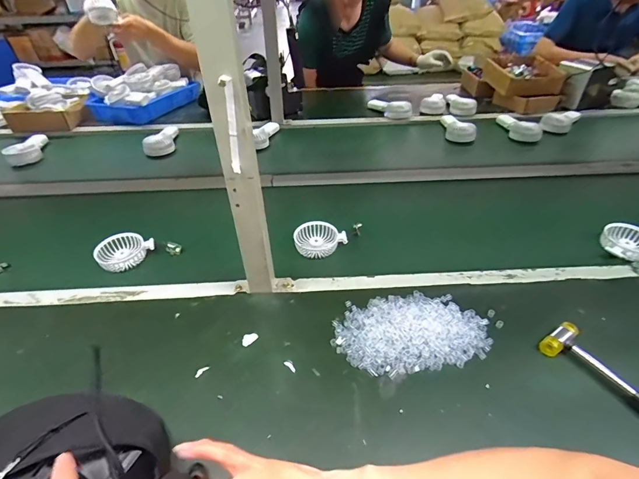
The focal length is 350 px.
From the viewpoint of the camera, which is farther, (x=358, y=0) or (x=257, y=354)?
(x=358, y=0)

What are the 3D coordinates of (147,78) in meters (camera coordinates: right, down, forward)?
(-0.611, -0.569, 1.246)

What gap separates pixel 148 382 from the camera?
1.582 feet

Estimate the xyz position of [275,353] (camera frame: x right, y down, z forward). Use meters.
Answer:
(-0.065, 0.168, 0.517)

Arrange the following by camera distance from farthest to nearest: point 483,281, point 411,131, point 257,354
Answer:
point 411,131, point 483,281, point 257,354

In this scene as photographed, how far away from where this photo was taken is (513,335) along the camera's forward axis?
1.788 feet

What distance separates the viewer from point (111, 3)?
1111 millimetres

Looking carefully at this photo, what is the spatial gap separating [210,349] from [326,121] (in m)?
0.92

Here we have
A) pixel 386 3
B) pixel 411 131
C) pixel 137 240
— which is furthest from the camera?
pixel 386 3

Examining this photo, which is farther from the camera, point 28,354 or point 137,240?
point 137,240

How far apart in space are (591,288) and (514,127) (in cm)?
75.5

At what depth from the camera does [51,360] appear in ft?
1.64

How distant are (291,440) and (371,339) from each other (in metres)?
0.17

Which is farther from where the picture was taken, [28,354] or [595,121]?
[595,121]

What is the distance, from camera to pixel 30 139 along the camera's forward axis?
3.563 feet

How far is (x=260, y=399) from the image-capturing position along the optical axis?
468 mm

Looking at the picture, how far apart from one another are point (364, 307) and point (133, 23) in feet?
3.89

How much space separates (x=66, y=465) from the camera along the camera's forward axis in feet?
1.11

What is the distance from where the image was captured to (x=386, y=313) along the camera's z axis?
551 millimetres

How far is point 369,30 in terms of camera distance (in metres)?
1.49

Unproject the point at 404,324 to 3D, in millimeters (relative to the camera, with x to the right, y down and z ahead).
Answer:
(128, 129, 531)

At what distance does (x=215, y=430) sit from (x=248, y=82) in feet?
3.46

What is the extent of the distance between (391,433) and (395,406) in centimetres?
3.3
